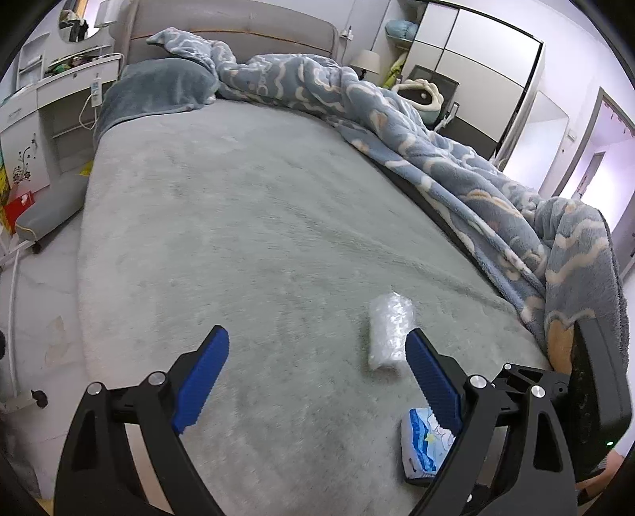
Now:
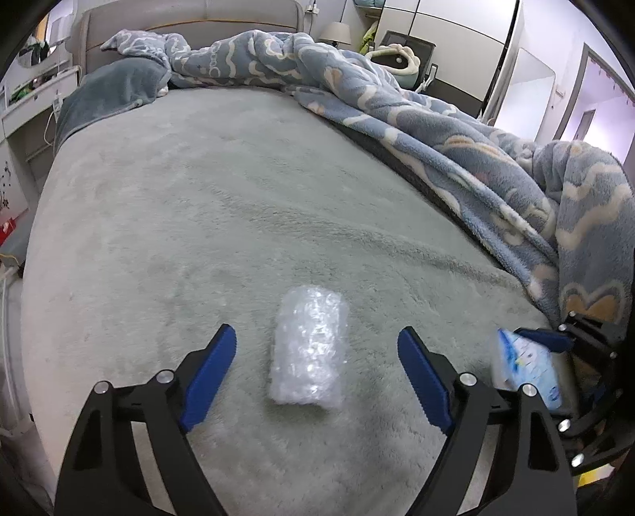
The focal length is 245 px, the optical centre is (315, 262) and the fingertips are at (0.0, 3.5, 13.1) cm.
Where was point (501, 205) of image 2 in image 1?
[506, 249]
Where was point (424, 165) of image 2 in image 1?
[450, 212]
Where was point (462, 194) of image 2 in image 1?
[477, 238]
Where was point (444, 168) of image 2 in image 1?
[466, 216]
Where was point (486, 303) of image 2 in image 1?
[490, 321]
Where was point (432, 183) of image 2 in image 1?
[455, 226]
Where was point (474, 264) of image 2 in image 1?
[483, 292]
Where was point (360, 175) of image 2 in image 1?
[402, 215]
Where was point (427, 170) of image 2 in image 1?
[452, 216]
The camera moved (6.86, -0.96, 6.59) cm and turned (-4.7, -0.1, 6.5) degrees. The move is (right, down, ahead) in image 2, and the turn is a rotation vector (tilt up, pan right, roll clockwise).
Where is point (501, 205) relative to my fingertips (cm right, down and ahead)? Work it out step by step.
In image 1: (506, 249)
Lens distortion: too large to triangulate
Estimated depth ≈ 21.9 cm
Right of the camera ≈ 21.7 cm
Down from the camera ≈ -6.7 cm
Offset = (right, down, depth) − fingertips = (21.7, -6.7, 21.9) − (0.0, 3.5, 13.1) = (21.7, -10.2, 8.8) cm
Between the fingers? no
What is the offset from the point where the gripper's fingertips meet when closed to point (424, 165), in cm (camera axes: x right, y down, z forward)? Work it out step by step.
In image 1: (450, 212)
Lens distortion: too large to triangulate
Estimated depth ≈ 28.1 cm
Right of the camera ≈ 14.4 cm
Down from the camera ≈ -12.8 cm
Offset = (right, down, depth) − fingertips = (14.4, -12.8, 28.1) − (0.0, 3.5, 13.1) = (14.4, -16.3, 15.0) cm
Between the fingers? no
